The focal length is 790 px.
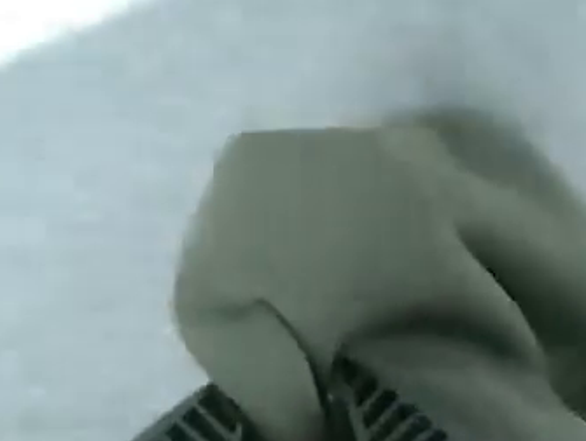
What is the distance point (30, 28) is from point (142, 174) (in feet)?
0.294

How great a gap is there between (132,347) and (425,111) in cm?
17.0

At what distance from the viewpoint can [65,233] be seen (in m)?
0.372

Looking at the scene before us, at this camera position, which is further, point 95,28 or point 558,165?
point 95,28

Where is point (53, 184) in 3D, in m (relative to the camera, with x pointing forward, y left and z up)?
(0.382, 0.112, 0.017)

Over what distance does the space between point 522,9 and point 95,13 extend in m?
0.208

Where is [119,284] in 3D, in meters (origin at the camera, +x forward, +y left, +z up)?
(0.358, 0.077, -0.029)

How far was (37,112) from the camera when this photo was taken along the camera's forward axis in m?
0.398

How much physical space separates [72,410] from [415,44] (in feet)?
0.748

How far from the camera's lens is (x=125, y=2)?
0.400 m

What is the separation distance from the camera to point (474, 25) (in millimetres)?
379

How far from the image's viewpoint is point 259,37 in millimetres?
394

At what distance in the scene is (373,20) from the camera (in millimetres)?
388

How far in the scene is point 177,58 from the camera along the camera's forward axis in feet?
1.303

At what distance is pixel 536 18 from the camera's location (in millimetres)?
375
